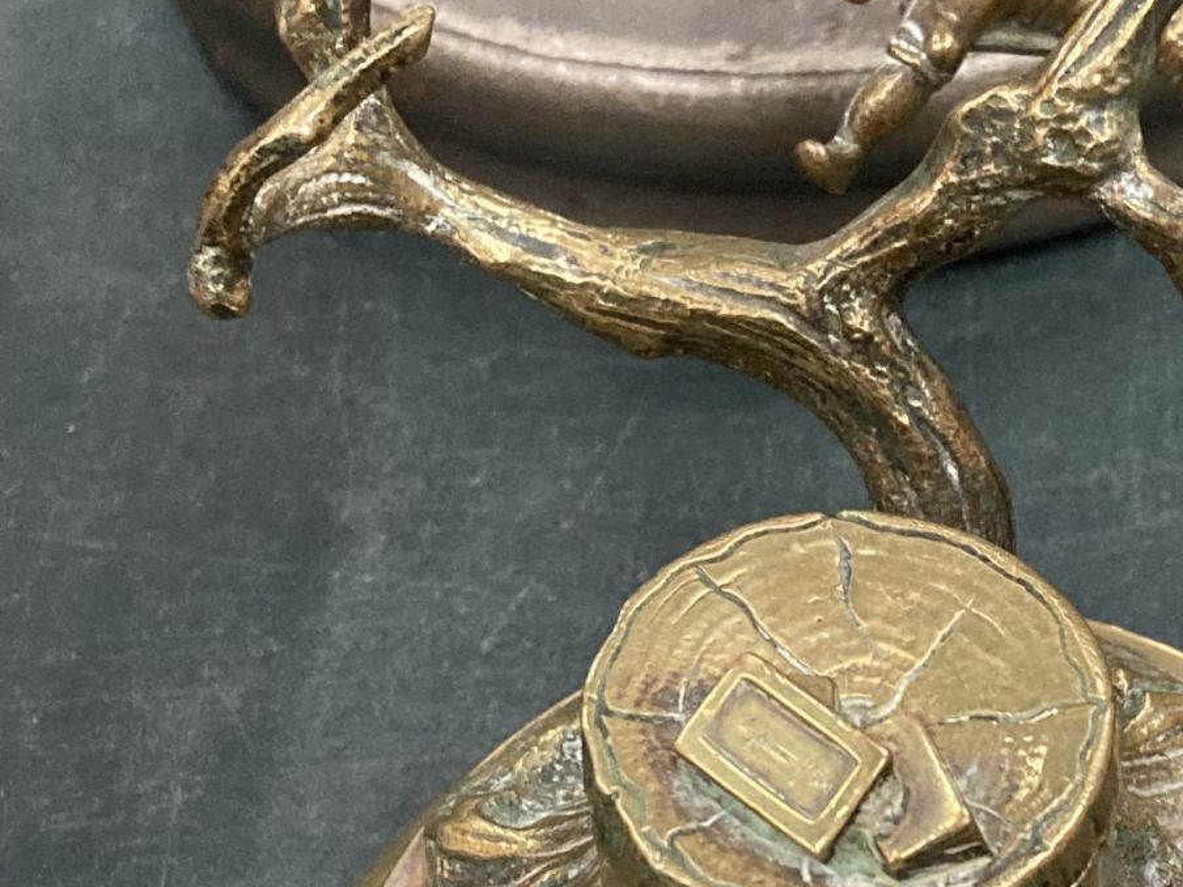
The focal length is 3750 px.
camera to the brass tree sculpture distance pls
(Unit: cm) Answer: 35.6
